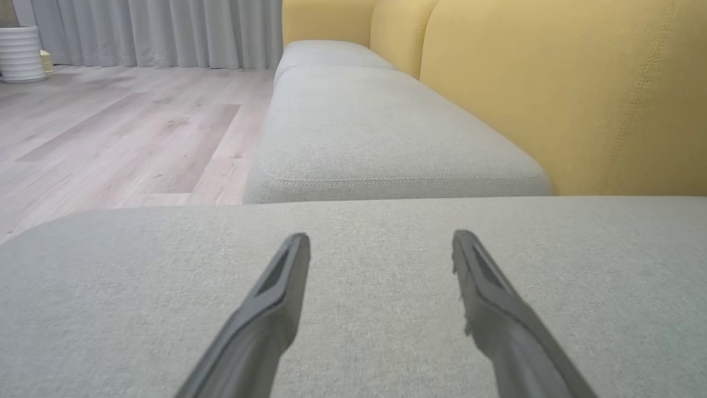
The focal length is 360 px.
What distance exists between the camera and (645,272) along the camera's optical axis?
0.305 metres

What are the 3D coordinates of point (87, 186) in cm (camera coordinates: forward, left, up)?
(126.9, 89.9, 4.2)

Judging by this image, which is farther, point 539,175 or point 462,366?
point 539,175

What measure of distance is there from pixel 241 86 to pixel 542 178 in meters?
2.600

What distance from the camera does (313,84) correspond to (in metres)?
1.107

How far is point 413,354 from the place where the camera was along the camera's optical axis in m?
0.230

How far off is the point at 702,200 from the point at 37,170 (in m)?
1.900

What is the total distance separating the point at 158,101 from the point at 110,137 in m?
0.695

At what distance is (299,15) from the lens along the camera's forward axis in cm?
262.4

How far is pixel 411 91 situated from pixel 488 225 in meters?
0.797

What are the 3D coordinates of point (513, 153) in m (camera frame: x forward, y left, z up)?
(0.699, -0.318, 0.090)

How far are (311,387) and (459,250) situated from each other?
6.32 inches

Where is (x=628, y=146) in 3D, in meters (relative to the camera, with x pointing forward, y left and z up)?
(0.578, -0.467, 0.090)

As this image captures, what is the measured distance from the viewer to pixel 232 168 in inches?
56.83

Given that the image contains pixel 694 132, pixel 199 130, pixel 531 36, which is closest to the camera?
pixel 694 132

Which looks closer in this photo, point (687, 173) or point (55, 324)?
point (55, 324)

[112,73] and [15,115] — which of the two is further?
[112,73]

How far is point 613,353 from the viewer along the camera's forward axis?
228 millimetres

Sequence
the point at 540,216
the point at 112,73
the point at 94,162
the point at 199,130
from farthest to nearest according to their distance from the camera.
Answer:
the point at 112,73 > the point at 199,130 > the point at 94,162 > the point at 540,216

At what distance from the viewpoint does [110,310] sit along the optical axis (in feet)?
0.881

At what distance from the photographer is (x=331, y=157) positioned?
625mm

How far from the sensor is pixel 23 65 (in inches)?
104.33

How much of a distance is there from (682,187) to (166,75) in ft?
11.223
